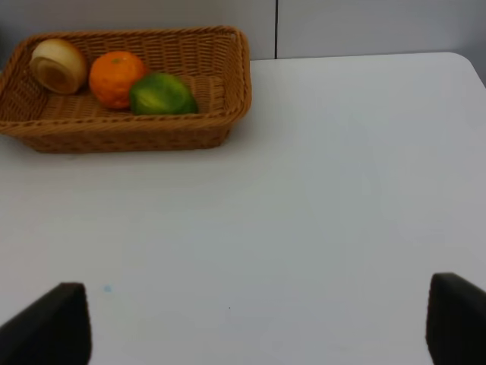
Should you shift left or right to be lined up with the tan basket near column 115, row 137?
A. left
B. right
A. left
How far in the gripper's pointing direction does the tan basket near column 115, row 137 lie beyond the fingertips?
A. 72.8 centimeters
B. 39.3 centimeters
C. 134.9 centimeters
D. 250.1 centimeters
B. 39.3 centimeters
